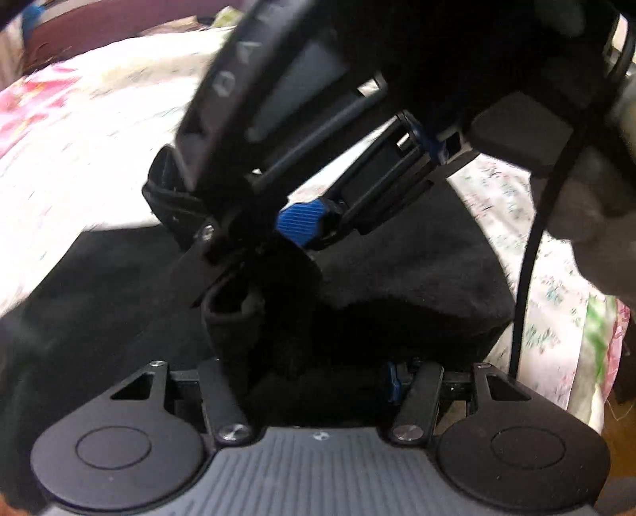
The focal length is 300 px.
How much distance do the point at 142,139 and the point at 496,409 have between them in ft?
1.551

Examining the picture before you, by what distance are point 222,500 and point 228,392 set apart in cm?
4.0

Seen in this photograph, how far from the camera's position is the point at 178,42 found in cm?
56.5

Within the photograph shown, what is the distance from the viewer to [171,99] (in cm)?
41.2

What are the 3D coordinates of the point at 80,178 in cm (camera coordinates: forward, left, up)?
(28.4, 32.6, 12.6)

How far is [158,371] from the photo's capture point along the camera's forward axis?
0.083 metres

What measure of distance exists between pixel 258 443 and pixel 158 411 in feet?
0.094

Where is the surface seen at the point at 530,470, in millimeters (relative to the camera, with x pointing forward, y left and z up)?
(38, -43, -41)

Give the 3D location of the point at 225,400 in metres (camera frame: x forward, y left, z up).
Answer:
(0.071, 0.026, -0.035)

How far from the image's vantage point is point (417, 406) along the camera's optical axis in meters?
0.069

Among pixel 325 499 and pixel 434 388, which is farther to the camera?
pixel 434 388

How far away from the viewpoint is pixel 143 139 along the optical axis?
34.1cm

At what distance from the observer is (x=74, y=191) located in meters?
0.271

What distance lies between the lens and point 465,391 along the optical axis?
8.8cm

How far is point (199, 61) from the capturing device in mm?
462

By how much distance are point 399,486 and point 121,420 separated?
0.065 meters

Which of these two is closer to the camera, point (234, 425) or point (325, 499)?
point (325, 499)

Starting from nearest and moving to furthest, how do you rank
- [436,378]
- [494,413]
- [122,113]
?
[494,413]
[436,378]
[122,113]

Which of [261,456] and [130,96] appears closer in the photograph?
[261,456]

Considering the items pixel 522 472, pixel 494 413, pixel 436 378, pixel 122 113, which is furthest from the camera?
pixel 122 113

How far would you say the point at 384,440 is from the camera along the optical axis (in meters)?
0.057

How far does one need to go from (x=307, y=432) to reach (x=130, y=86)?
0.650 m
